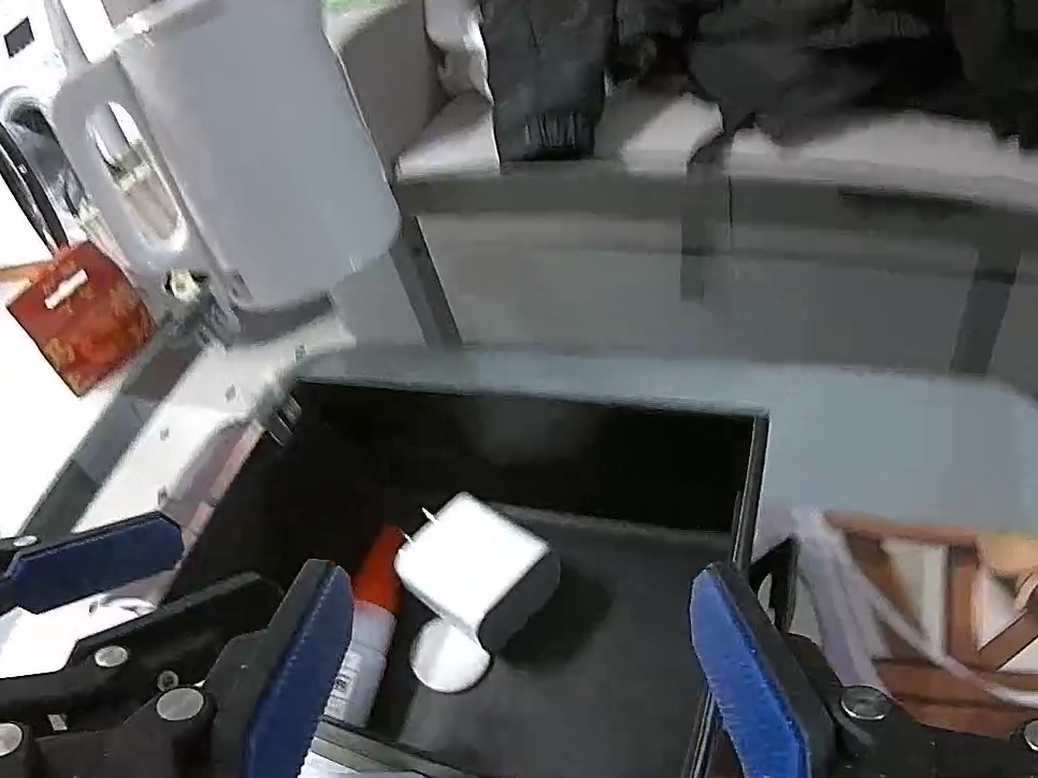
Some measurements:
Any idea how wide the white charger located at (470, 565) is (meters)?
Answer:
That'd be about 0.050 meters.
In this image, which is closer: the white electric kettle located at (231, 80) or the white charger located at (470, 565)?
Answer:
The white charger, I think.
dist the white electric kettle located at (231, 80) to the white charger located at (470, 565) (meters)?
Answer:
Close to 0.313 meters.
